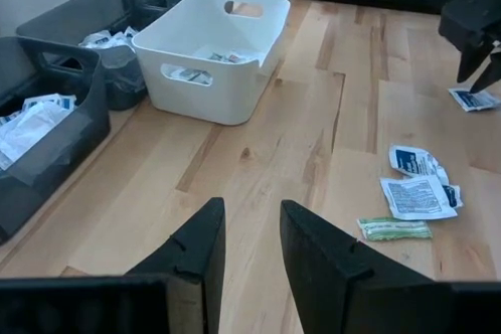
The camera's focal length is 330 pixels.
distance camera the white packet located at (416, 197)
A) 288 mm
B) 191 mm
C) 433 mm
Answer: A)
Set the gripper width for the white packet located at (416, 197): how wide is it?
A) 82 mm
B) 50 mm
Answer: B)
